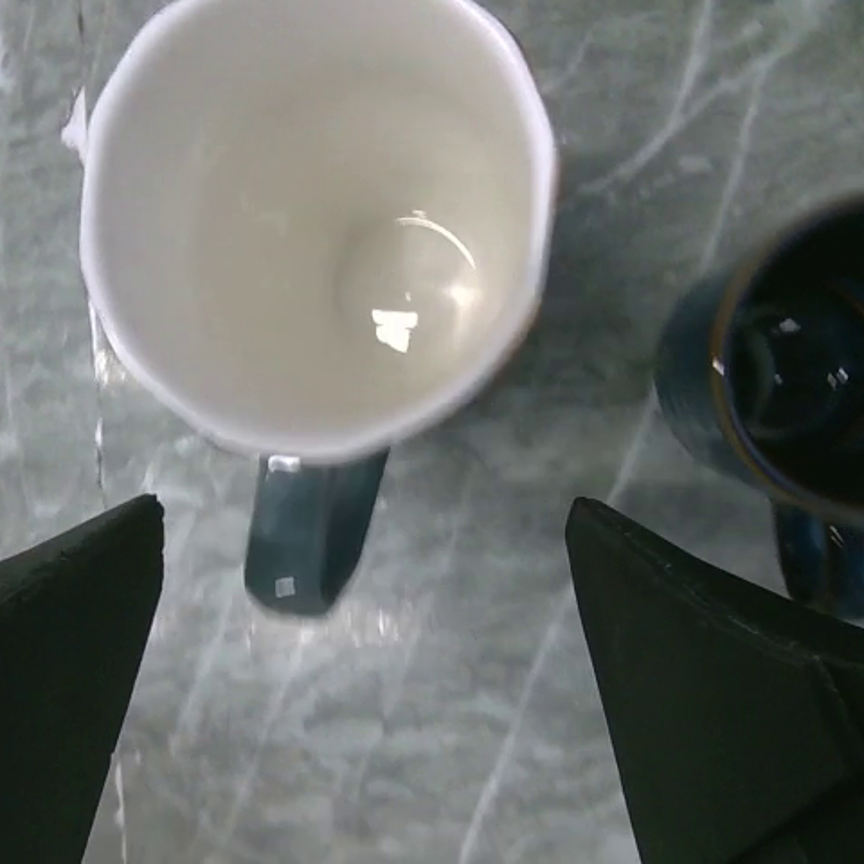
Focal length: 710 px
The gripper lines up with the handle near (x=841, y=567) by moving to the right.
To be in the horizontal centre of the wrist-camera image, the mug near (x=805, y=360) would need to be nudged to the left.
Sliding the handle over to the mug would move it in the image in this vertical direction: up.
